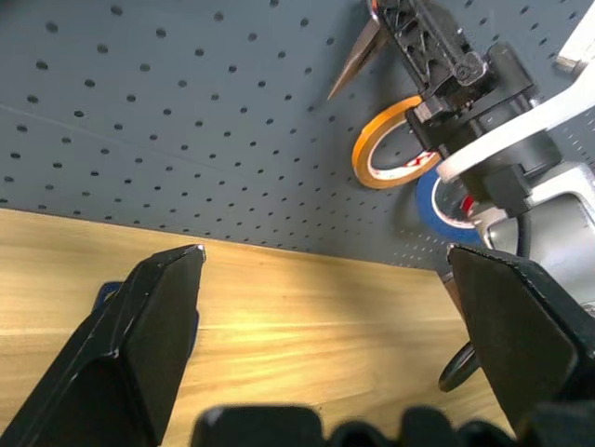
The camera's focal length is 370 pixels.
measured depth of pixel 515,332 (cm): 7
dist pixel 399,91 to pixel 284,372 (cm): 26
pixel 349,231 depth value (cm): 44
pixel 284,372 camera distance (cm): 34
